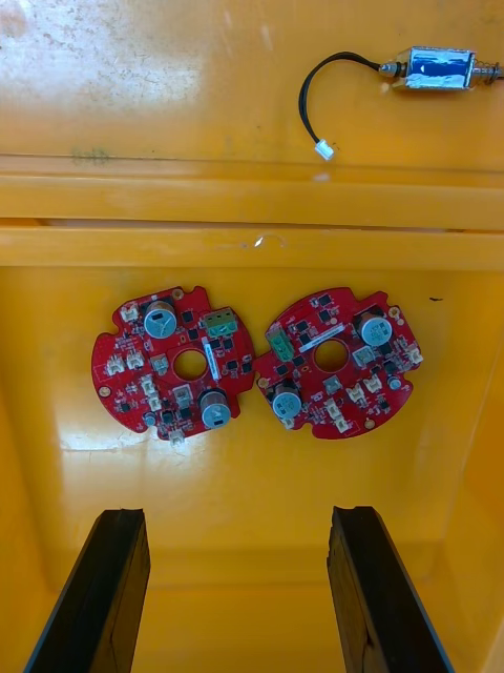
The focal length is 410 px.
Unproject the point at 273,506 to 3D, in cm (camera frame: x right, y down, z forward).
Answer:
(2.2, 12.8, 29.3)

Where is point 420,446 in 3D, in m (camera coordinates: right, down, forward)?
(0.121, 0.082, 0.279)

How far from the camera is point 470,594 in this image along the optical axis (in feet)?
0.934

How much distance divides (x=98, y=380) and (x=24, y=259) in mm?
93

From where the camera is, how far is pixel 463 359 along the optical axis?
0.254 metres

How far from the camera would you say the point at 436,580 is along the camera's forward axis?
1.054ft

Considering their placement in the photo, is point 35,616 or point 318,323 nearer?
point 318,323

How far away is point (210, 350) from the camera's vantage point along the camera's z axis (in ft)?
0.771

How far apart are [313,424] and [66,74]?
22.2 cm

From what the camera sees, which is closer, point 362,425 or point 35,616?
point 362,425

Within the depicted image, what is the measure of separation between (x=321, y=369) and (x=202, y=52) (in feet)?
0.562

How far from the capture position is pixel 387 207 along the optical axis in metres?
0.150

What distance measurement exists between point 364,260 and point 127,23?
0.147 meters

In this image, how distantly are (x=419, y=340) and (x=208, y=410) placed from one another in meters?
0.132

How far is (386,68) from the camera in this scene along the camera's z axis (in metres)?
0.181

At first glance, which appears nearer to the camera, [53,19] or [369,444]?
[53,19]

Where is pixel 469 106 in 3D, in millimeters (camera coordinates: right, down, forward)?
(110, -106, 197)

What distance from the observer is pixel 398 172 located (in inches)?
8.13

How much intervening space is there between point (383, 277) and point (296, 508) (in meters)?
0.176

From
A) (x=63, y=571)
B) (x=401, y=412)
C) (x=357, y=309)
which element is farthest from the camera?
(x=63, y=571)

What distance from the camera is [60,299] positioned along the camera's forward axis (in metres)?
0.226

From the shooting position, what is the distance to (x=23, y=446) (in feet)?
0.865

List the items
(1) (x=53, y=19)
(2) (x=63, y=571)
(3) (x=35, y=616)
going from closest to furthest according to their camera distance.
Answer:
1. (1) (x=53, y=19)
2. (3) (x=35, y=616)
3. (2) (x=63, y=571)
